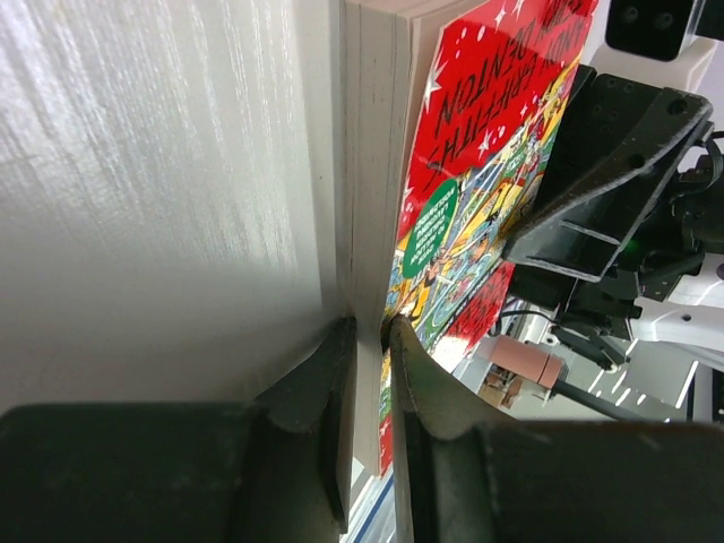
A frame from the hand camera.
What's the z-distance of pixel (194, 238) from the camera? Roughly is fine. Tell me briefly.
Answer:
Close to 69 millimetres.
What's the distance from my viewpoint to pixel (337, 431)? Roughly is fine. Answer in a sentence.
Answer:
It's about 82 millimetres away.
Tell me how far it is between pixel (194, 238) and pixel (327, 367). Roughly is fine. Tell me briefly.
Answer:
About 44 millimetres apart.
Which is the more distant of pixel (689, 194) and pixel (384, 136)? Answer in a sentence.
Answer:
The more distant is pixel (689, 194).
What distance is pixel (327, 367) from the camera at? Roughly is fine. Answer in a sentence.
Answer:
I'd estimate 99 millimetres.
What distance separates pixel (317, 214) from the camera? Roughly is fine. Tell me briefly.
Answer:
98 millimetres.
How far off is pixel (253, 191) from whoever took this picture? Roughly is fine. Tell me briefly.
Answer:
Depth: 78 millimetres.
